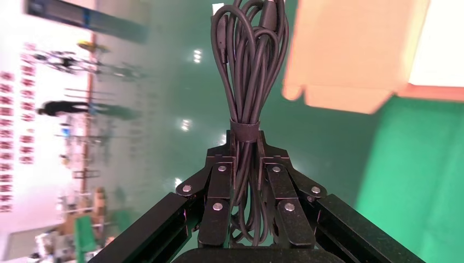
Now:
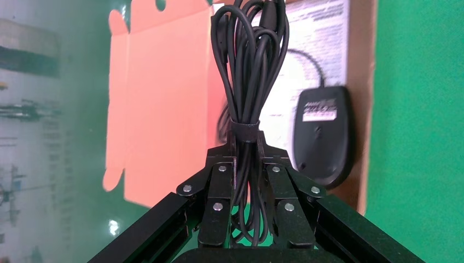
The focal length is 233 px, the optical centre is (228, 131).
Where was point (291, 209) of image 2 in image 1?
on the gripper
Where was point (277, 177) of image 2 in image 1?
on the gripper
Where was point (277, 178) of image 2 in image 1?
on the gripper
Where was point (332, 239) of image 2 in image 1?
on the gripper
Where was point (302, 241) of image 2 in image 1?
on the gripper
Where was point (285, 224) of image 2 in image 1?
on the gripper
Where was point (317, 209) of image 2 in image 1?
on the gripper
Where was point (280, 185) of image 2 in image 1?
on the gripper
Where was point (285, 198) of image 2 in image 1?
on the gripper
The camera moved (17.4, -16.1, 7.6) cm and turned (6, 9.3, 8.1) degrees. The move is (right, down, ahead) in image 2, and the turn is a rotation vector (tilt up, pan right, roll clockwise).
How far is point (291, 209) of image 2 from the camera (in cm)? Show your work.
Same point in image 1: it moves with the camera, so can't triangulate
Depth by eye ≈ 9.2 cm
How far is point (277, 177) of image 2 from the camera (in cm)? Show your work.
Same point in image 1: it moves with the camera, so can't triangulate
Depth by eye ≈ 11.3 cm
